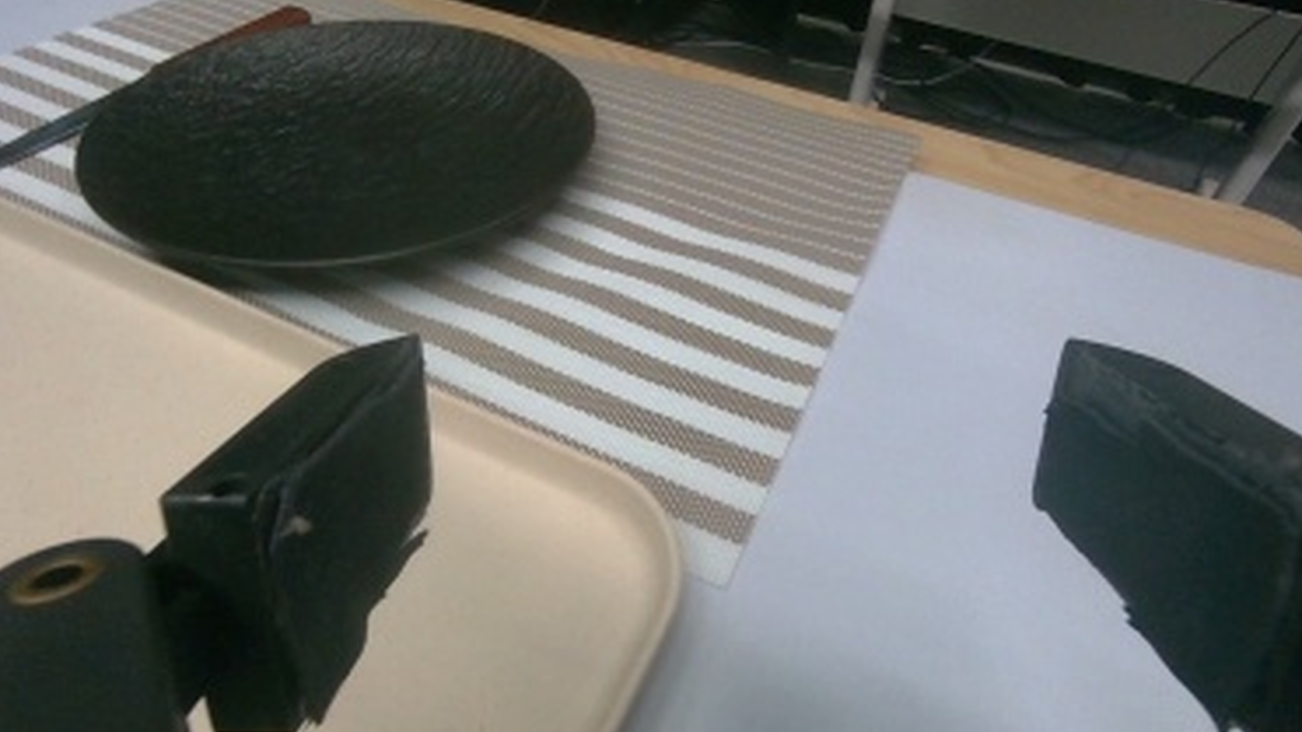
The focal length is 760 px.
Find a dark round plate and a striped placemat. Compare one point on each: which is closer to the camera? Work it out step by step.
Dark round plate: at (351, 141), depth: about 33.9 cm
Striped placemat: at (635, 327), depth: about 27.5 cm
Depths: 27.5 < 33.9
Answer: striped placemat
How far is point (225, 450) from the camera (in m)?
0.068
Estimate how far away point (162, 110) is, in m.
0.330
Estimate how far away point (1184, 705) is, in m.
0.190
